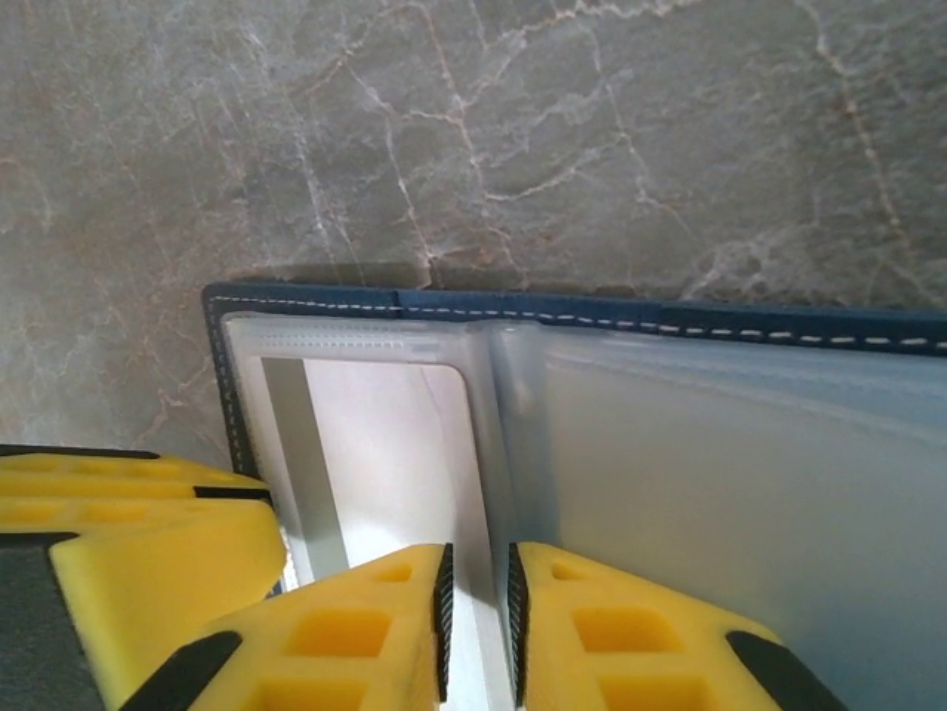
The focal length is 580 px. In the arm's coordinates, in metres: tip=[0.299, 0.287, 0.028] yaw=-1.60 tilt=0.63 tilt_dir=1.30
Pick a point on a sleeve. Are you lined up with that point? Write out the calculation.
Sleeve: at (385, 445)
Spot straight below the gripper: (492, 558)
Error right in the image: about -0.023 m
Error up in the image: about 0.013 m
Image right, in the arm's axes = (cos(yaw), sin(yaw)) = (cos(-1.60), sin(-1.60)) = (-0.029, -1.000)
Image up, in the arm's axes = (-sin(yaw), cos(yaw)) = (1.000, -0.029)
Move = error right * image right + error up * image up = -0.023 * (-0.029, -1.000) + 0.013 * (1.000, -0.029) = (0.014, 0.023) m
Goal = tip + move = (0.299, 0.287) + (0.014, 0.023) = (0.313, 0.310) m
Length of the move = sqrt(0.014^2 + 0.023^2) = 0.027 m
Lined up (within 0.02 m)? 0.027 >= 0.02, so no
